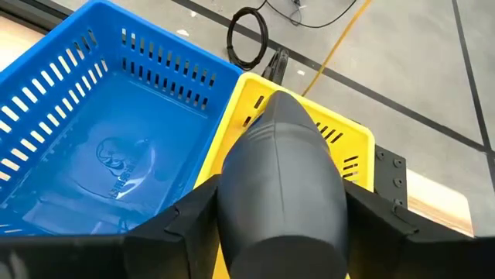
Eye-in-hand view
Gust hitting the yellow bin at (352, 151) on its centre-facing side: would it move left or right in the photo?
Right.

If you push the yellow bin at (352, 151) toward the centre of the photo, on which side of it are you, right or left?
Right.

